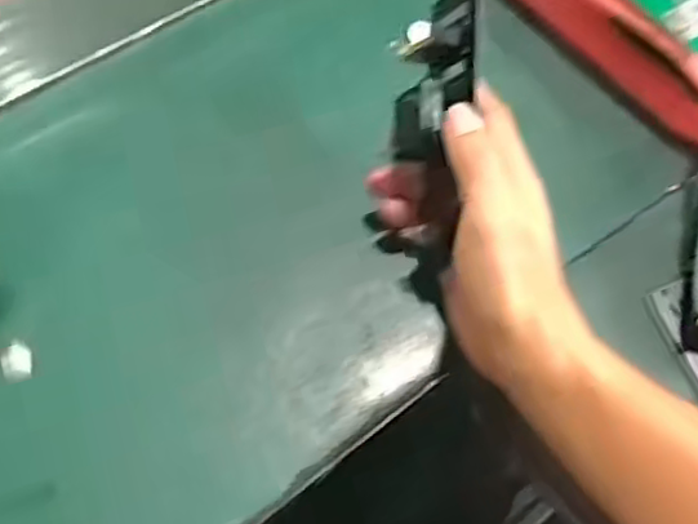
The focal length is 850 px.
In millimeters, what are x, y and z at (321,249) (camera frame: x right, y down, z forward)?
(-15, -8, 487)

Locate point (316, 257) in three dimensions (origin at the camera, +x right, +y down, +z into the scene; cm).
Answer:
(-1.8, -0.3, 48.8)

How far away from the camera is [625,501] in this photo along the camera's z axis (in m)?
0.340

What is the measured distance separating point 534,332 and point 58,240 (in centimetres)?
27.8

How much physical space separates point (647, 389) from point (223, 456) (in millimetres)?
245

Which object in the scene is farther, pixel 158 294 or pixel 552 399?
pixel 158 294

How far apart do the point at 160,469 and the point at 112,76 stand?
224 mm

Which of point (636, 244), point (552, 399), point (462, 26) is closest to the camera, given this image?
point (552, 399)

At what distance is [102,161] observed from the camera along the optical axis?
0.493 metres

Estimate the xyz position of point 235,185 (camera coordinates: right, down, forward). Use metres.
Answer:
(-0.065, -0.046, 0.496)

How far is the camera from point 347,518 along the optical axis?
810 millimetres

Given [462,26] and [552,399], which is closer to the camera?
[552,399]

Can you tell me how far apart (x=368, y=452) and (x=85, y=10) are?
54.7cm

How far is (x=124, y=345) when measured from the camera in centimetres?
48.9

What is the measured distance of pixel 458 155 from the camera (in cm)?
37.4

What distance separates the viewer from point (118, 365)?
0.488m

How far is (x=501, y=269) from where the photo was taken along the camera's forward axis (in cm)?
35.0

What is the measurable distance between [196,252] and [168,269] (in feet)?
0.061

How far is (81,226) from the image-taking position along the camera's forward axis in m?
0.489

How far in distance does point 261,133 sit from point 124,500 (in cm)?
21.5

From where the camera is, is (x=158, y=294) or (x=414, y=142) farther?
(x=158, y=294)

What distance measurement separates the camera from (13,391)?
0.465m

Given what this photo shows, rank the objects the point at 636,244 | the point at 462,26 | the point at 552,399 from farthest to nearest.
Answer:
the point at 636,244 → the point at 462,26 → the point at 552,399
